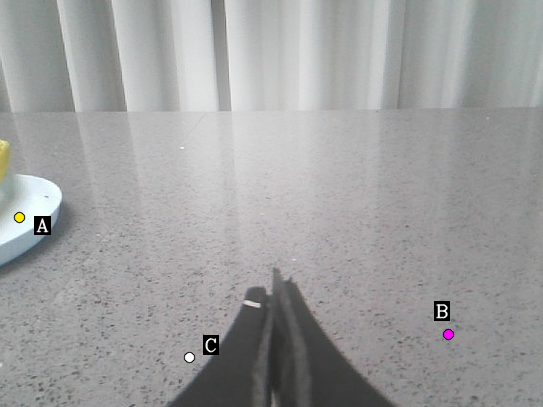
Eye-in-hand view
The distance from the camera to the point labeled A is 39.8 centimetres.
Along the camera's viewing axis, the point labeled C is 24.5 centimetres out.
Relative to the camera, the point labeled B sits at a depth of 25.7 centimetres.
